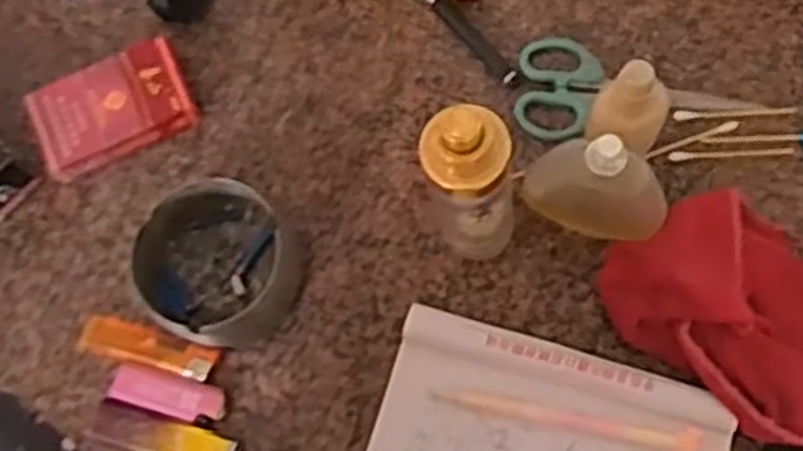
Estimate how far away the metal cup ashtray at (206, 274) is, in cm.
57.3
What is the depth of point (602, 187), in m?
0.53
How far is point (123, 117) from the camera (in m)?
0.60
